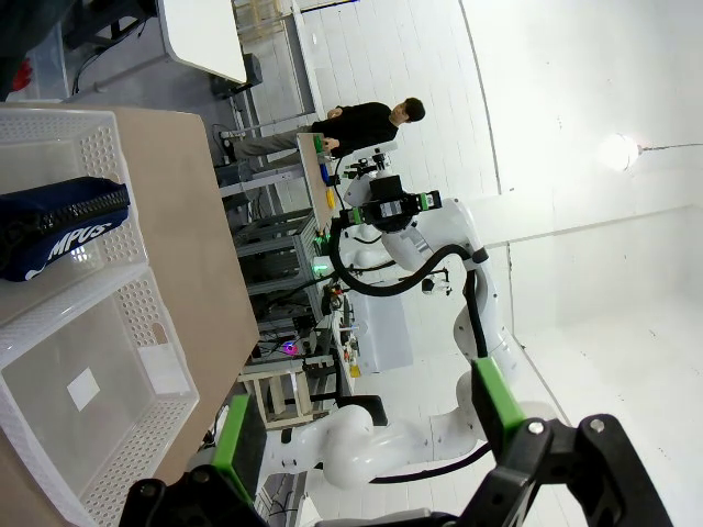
The spot at (118, 391) appears at a camera distance of 0.47 m.
The distance between the lens and the spot at (357, 323) is 2.24 m.
When the spot at (395, 493) and the spot at (335, 26) are compared by distance to the camera, the closer is the spot at (395, 493).
The spot at (436, 76) has a depth from the camera of 3.06 m.
The spot at (341, 54) appears at a camera distance of 3.08 m.
Straight-line distance, the spot at (118, 391) to the spot at (560, 139): 3.75 m.
